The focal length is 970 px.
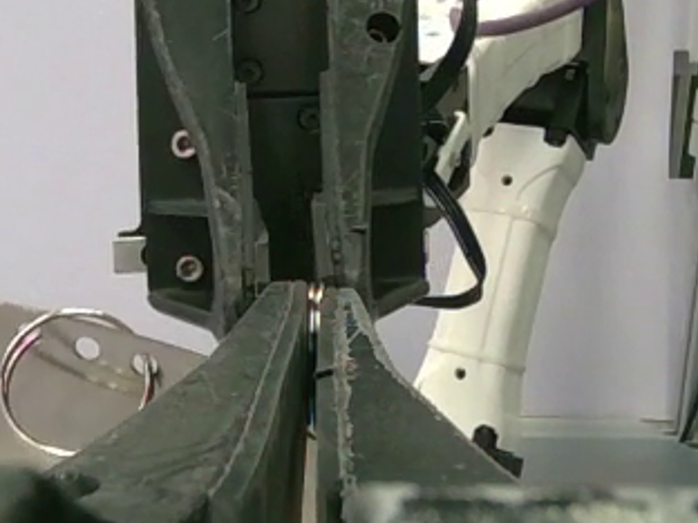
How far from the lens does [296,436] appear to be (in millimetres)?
112

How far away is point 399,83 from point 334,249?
54mm

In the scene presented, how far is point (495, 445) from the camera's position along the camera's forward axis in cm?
56.1

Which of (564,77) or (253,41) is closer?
(253,41)

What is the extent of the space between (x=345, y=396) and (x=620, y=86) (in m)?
0.525

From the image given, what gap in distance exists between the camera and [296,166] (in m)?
0.234

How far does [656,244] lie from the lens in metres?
0.873

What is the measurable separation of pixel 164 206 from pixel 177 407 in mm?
141

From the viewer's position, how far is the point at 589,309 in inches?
35.09

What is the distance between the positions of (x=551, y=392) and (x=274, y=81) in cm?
73.0

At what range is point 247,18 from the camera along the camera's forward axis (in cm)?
23.8

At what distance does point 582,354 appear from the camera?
35.62 inches

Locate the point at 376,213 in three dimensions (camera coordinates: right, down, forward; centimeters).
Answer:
(0.7, -1.2, 22.8)

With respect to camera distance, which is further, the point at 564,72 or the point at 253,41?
the point at 564,72

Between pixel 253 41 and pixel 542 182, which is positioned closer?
pixel 253 41

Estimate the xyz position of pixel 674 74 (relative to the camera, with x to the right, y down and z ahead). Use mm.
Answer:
(282, -162, 830)

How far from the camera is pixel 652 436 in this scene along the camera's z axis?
35.31 inches

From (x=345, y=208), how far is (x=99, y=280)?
2.414 feet

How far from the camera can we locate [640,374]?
911 mm

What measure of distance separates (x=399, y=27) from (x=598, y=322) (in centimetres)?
71.6

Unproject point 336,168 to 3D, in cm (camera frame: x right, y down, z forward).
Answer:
(-0.2, -1.9, 19.3)
